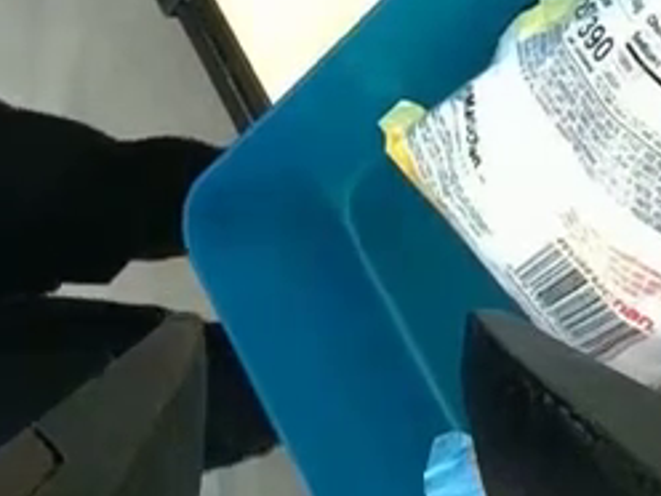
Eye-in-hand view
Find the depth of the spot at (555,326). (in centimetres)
22.1 cm

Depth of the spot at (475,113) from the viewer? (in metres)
0.215 m

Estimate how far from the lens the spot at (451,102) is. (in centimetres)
22.5 cm

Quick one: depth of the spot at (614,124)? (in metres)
0.183 m

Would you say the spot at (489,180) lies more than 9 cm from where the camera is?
Yes

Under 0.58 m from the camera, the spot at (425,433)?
Yes

